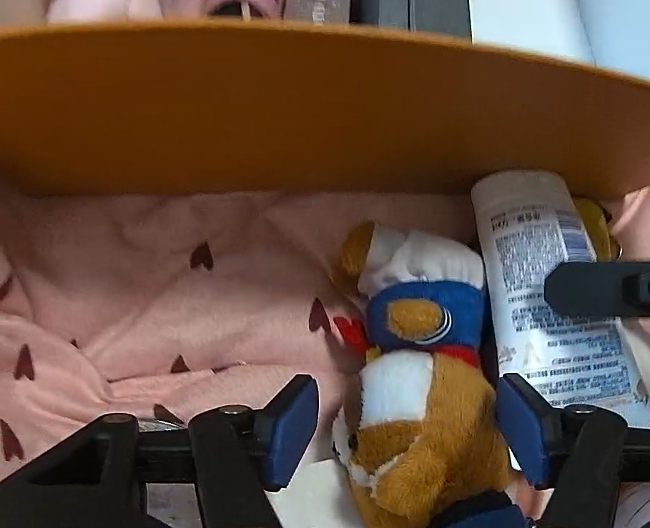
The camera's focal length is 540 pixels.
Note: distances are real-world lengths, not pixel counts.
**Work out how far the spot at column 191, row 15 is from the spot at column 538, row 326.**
6.0 inches

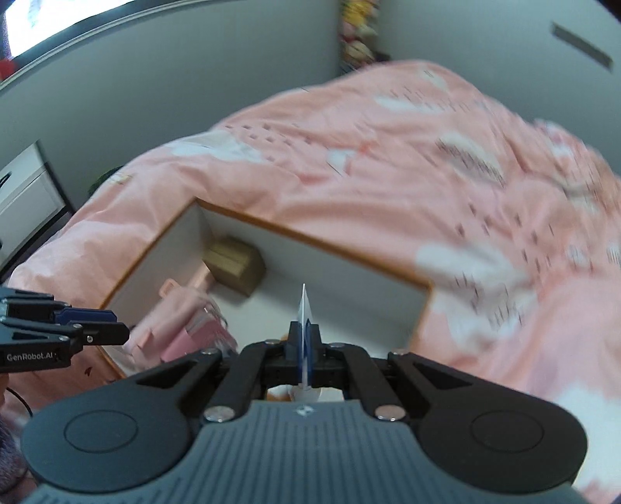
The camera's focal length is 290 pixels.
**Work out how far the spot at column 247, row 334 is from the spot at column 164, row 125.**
53.3 inches

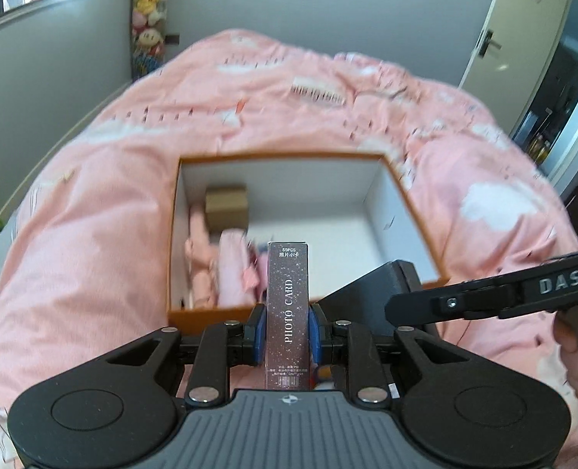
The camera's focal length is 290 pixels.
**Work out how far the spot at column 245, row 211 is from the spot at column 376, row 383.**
13.9 inches

